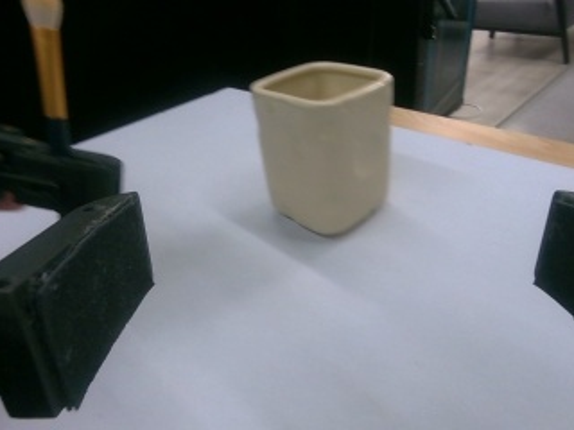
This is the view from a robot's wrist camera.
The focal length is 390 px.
Estimate the depth separation of the point at [551, 45] relative to the cup at pixel [325, 142]. Report lengths in centimetres. -> I'd say 279.2 centimetres.
So how far away from us is the point at [255, 339] in this picture, in centimetres? -> I'd estimate 23.4 centimetres.
Compute the depth of the point at [504, 369] in camera coordinates. Report lengths in centimetres. -> The point at [504, 369] sits about 19.6 centimetres away.
Distance from camera: which is greater, the point at [237, 124] or the point at [391, 251]? -> I think the point at [237, 124].
Depth to the point at [329, 94], please. Report lengths in centimetres. -> It's about 31.8 centimetres away.
what depth is the point at [565, 79] at
Report lengths in centimetres. -> About 239.3 centimetres from the camera.
